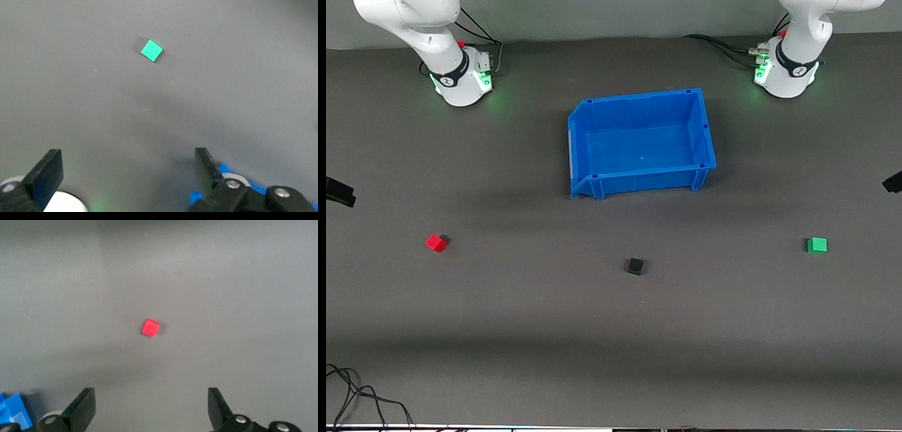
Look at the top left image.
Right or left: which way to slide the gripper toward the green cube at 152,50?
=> To center on the green cube at 152,50, the arm must translate right.
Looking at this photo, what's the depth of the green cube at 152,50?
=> The camera sees the green cube at 152,50 at a depth of 522 millimeters.
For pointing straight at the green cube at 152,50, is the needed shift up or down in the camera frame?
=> In the wrist camera image, pointing straight at the green cube at 152,50 requires the gripper to move up.
